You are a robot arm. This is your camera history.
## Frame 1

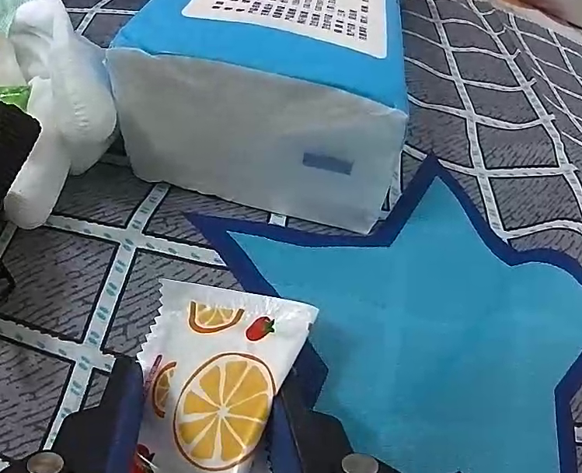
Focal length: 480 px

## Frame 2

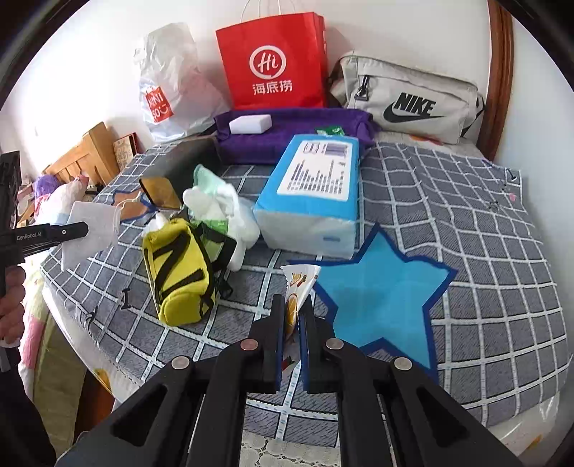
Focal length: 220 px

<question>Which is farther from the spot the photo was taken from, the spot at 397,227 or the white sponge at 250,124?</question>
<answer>The white sponge at 250,124.</answer>
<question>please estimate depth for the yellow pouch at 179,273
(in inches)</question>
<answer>7.2 inches.</answer>
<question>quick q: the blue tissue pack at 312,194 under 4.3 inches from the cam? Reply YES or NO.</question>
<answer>NO.</answer>
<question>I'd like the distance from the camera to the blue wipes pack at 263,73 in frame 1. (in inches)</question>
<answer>4.9 inches.</answer>
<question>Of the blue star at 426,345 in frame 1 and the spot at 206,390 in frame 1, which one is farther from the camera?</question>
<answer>The blue star at 426,345 in frame 1.</answer>
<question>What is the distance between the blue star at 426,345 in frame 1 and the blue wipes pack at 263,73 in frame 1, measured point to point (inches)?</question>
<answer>3.6 inches.</answer>
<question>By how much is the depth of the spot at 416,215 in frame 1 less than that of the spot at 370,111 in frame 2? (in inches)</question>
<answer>8.6 inches.</answer>
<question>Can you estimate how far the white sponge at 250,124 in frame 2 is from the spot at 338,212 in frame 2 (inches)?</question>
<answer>13.6 inches.</answer>
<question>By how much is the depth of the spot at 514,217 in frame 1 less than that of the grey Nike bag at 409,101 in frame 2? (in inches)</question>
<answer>6.3 inches.</answer>
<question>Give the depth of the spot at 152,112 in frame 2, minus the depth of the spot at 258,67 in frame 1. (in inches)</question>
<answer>11.8 inches.</answer>
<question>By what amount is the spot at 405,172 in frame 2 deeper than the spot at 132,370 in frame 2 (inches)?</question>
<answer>5.9 inches.</answer>
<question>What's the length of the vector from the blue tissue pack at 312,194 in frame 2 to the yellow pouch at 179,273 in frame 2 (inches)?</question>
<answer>5.5 inches.</answer>
